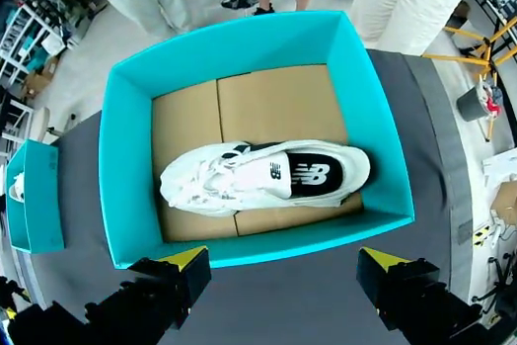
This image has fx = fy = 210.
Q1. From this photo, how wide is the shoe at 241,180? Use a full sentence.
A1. The shoe at 241,180 measures 7.0 centimeters across.

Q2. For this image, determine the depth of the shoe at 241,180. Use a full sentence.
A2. The shoe at 241,180 is at a depth of 23.6 centimeters.

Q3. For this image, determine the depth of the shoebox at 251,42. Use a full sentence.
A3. From the lens, the shoebox at 251,42 is about 26.4 centimeters away.

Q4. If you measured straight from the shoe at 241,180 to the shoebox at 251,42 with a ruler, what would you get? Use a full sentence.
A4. The Euclidean distance from the shoe at 241,180 to the shoebox at 251,42 measures 20.8 centimeters.

